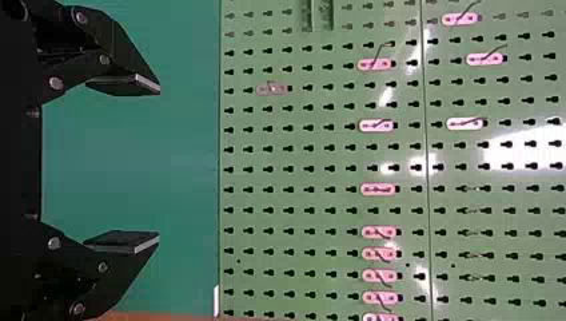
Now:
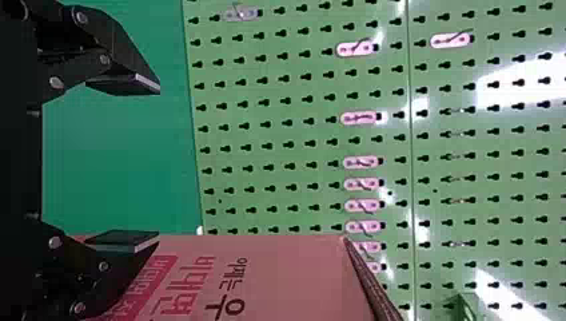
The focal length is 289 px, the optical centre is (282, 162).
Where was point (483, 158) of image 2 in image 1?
[500, 236]
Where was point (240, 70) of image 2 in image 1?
[268, 138]
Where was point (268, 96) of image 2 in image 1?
[293, 164]
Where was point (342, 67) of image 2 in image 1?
[363, 141]
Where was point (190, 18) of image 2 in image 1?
[225, 88]
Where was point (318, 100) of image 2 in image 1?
[339, 171]
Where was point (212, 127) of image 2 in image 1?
[237, 187]
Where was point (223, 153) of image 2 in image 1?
[246, 214]
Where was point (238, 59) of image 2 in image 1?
[267, 127]
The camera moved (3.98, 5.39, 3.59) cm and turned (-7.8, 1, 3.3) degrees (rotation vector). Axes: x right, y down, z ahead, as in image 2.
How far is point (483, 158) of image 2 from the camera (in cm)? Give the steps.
Match in image 1: (500, 236)
Lens distortion: small
Without the rotation = (500, 236) rotated by (7.8, -1, -3.3) degrees = (490, 183)
Disparity in y = 183 - 158 = 25 px
Pixels from centre = 183 - 162 = 21 px
Depth = (focal length · move down - pixels from centre · move ahead) / disparity = (289 · 5.39 - 21 · 3.59) / 25 = (1557.71 - 75.39) / 25 = 1482.32 / 25 = 59.3 cm
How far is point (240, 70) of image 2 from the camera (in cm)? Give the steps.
Match in image 1: (268, 138)
Lens distortion: small
Without the rotation = (268, 138) rotated by (7.8, -1, -3.3) degrees = (260, 99)
Disparity in y = 99 - 70 = 29 px
Pixels from centre = 99 - 162 = -63 px
Depth = (focal length · move down - pixels from centre · move ahead) / disparity = (289 · 5.39 - (-63) · 3.59) / 29 = (1557.71 - (-226.17)) / 29 = 1783.88 / 29 = 61.5 cm
